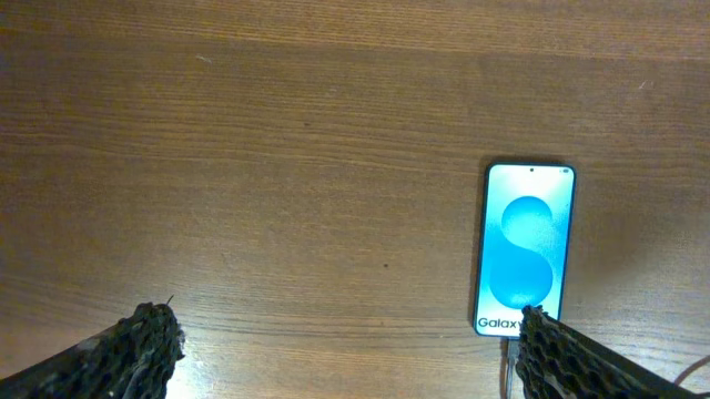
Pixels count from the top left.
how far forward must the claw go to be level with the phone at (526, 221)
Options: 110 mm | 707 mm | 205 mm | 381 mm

205 mm

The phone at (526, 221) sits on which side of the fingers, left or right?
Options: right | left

right

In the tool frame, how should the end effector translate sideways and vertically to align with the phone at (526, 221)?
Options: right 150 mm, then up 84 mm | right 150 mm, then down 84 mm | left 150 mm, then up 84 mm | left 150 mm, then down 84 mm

right 150 mm, then down 84 mm

